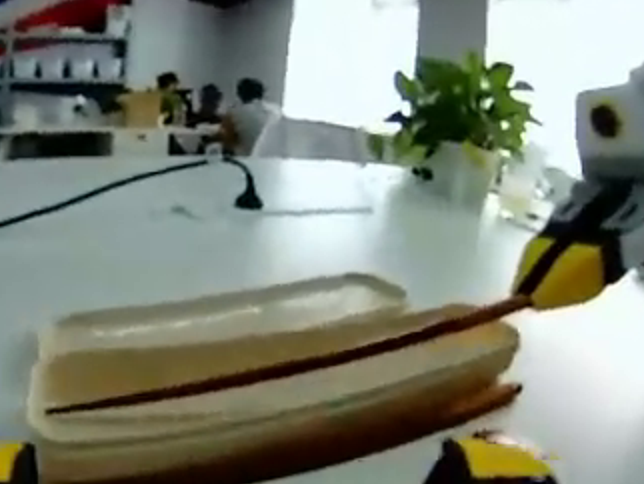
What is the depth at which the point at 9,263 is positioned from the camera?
9.90 inches

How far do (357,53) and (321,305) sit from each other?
12.211 ft

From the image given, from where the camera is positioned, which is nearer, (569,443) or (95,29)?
(569,443)

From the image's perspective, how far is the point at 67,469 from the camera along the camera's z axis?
95 mm

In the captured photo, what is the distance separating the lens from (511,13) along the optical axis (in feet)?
7.686

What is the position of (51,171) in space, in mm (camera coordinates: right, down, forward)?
(-499, -141, 656)

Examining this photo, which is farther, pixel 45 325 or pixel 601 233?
pixel 601 233

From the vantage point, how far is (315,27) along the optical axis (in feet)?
12.816

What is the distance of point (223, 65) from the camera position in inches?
206.49

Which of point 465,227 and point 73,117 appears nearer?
point 465,227

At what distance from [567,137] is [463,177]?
1854 mm

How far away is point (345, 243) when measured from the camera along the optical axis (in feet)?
1.442

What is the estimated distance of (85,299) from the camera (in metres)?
0.227

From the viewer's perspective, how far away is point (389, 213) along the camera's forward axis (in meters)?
0.644

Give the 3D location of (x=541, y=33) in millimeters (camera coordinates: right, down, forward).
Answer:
(1490, -1342, 2216)

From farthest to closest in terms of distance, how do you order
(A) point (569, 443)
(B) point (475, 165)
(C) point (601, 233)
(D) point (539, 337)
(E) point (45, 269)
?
(B) point (475, 165) > (D) point (539, 337) > (E) point (45, 269) > (C) point (601, 233) > (A) point (569, 443)

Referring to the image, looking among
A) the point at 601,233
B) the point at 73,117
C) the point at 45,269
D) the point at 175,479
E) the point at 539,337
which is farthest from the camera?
the point at 73,117

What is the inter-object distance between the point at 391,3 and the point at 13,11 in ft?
13.716

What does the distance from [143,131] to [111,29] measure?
2583mm

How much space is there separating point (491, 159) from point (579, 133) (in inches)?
26.62

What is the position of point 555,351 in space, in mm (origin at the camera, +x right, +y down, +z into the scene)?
(172, 74, 262)

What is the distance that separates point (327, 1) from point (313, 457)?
172.03 inches

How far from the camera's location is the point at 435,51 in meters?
2.839
